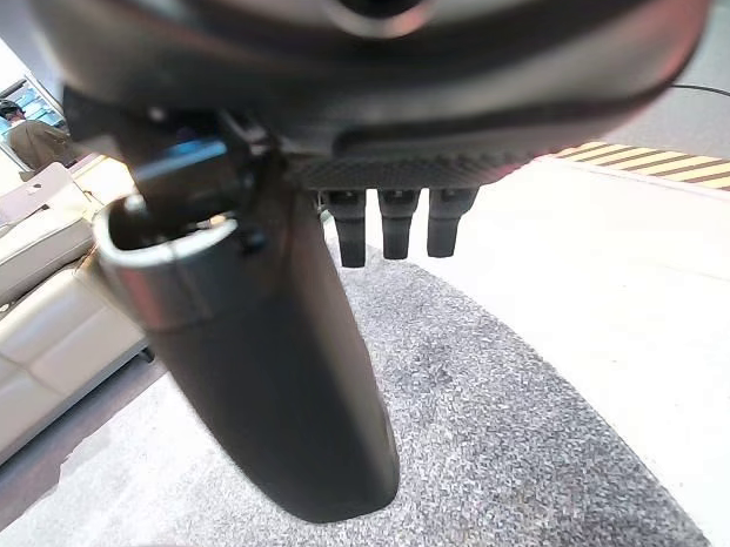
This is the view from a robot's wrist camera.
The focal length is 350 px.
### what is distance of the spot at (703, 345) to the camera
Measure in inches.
13.8 inches from the camera.

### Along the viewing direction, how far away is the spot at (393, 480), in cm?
9.3 centimeters from the camera.

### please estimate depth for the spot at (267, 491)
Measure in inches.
Approximately 3.1 inches.

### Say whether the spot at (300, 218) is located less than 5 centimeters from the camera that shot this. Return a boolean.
False

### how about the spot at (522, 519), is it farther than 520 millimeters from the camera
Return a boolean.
False

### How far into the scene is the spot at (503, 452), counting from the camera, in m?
Looks like 0.357 meters.

